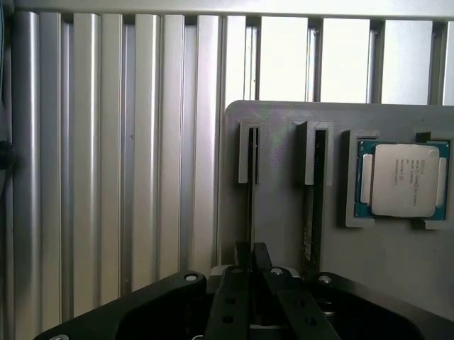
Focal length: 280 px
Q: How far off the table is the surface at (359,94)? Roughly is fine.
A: ~0 centimeters
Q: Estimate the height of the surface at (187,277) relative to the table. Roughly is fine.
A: ~8 centimeters
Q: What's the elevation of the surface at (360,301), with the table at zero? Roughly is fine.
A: ~9 centimeters
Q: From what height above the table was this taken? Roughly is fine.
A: ~18 centimeters
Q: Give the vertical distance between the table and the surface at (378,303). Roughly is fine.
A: ~10 centimeters
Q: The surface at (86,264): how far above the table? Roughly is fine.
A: ~0 centimeters
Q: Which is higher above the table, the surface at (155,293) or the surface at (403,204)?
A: The surface at (155,293)
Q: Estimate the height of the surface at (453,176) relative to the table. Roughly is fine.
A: ~2 centimeters
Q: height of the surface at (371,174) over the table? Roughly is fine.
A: ~2 centimeters
